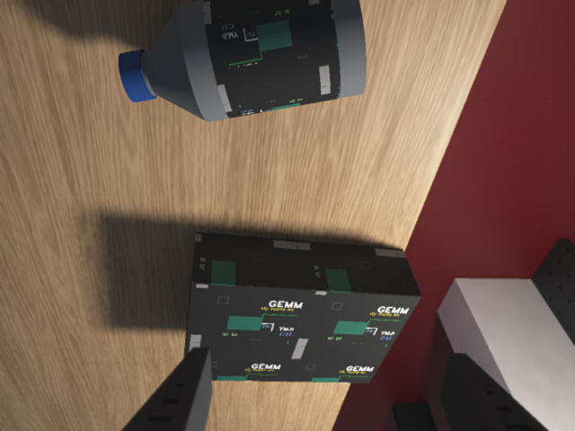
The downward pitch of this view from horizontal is 49°.
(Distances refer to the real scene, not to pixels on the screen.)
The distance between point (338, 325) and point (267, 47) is 27.5cm.
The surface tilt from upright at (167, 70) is 47°.
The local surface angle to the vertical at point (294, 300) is 90°.
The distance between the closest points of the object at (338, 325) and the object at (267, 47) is 14.0cm.
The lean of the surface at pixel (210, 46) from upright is 54°.
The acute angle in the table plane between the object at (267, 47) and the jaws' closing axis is 9°.
